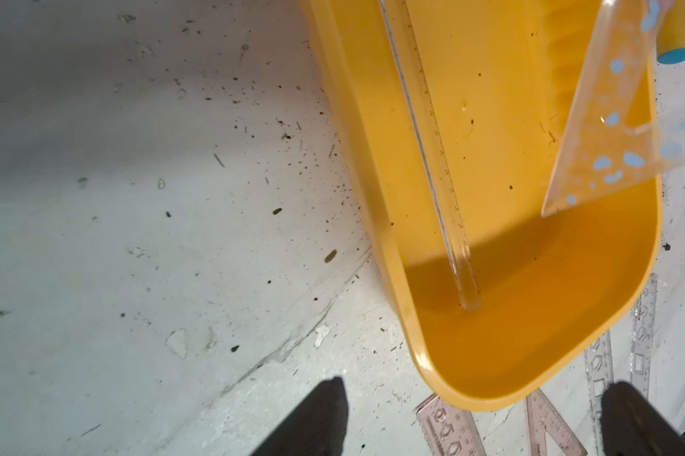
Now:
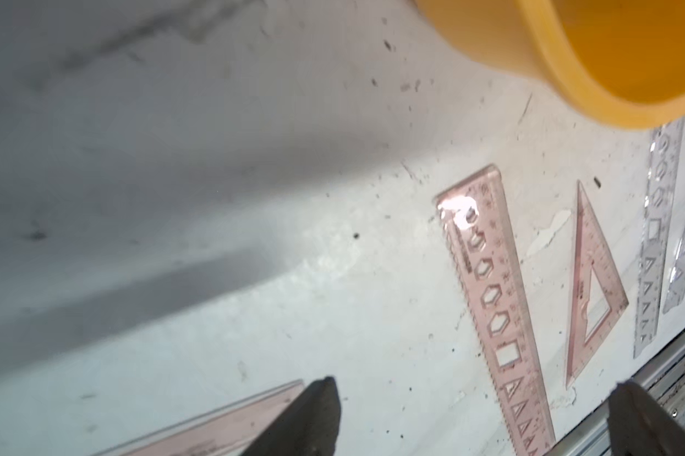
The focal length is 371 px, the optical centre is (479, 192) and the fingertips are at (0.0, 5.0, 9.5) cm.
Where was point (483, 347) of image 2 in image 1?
out of view
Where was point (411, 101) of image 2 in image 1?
[397, 355]
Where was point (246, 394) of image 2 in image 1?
out of view
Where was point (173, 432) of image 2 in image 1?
out of view
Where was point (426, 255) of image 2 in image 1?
[410, 448]
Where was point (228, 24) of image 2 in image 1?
[297, 348]
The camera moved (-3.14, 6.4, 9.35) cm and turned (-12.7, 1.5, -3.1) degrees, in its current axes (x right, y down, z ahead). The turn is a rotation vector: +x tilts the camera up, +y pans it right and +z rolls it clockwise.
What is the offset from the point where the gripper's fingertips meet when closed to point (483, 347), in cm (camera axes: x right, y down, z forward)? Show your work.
In image 1: out of view, so can't triangulate
Estimated depth ≈ 18.6 cm
Right of the camera ≈ 0.2 cm
Down from the camera ≈ 7.3 cm
Offset = (right, down, depth) − fingertips = (0.2, 7.3, 18.6) − (0.0, 5.0, 9.5) = (0.2, 2.3, 9.1) cm
Would closing now pinch that exact spot? no
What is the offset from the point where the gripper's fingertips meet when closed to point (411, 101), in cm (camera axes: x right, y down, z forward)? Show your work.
In image 1: (397, 355)
Lens distortion: small, but non-square pixels can throw off triangulation
Estimated depth ≈ 12.6 cm
Right of the camera ≈ -2.3 cm
Down from the camera ≈ -2.9 cm
Offset = (right, down, depth) − fingertips = (-2.3, -2.9, 12.6) − (0.0, 5.0, 9.5) = (-2.3, -7.9, 3.1) cm
Would closing now pinch that exact spot? no
